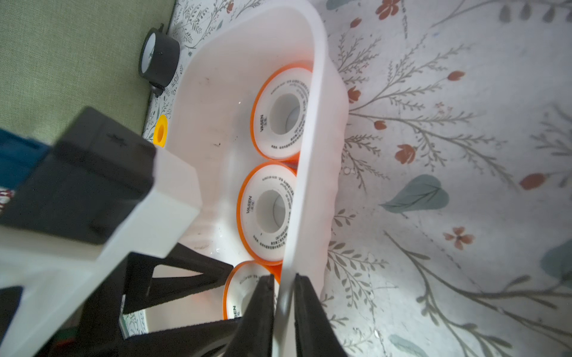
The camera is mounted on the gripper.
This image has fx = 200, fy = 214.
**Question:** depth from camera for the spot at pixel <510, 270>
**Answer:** around 3.6 inches

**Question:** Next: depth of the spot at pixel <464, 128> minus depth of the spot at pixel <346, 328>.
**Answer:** around -1.0 inches

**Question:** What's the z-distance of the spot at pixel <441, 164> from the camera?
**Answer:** around 4.4 inches

